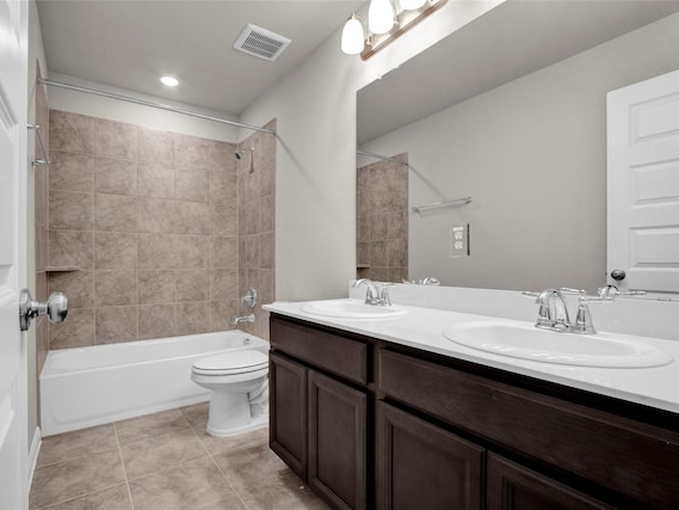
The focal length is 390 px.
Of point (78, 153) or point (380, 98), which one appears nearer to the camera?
point (380, 98)

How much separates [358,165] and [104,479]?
6.74 feet

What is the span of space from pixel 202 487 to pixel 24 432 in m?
1.35

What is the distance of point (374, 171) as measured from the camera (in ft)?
6.93

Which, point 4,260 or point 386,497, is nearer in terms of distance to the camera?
point 4,260

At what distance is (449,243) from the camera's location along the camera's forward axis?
1.71 meters

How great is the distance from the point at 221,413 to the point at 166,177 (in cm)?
207

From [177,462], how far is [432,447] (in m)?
1.54

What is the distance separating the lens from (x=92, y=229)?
300cm

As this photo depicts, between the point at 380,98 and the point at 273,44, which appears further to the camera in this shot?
the point at 273,44

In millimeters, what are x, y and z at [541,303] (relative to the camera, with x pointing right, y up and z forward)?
(627, -152, 1231)

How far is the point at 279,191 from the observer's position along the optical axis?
2982 millimetres

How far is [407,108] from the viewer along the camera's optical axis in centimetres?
192

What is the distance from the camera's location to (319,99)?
2.53m

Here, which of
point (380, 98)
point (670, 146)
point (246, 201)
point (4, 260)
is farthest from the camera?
point (246, 201)

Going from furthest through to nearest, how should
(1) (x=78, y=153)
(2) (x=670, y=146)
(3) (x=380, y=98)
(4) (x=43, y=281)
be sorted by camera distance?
(1) (x=78, y=153) → (4) (x=43, y=281) → (3) (x=380, y=98) → (2) (x=670, y=146)

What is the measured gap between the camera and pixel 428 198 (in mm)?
1815

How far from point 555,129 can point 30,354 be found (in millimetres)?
2504

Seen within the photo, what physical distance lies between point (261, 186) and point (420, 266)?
1.85 m

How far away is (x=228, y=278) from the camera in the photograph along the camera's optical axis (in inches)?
145

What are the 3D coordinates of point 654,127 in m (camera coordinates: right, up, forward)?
(0.90, 0.37, 1.14)

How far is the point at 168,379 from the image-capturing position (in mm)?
2731

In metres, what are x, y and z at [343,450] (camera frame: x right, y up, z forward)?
(0.01, -0.73, 1.45)
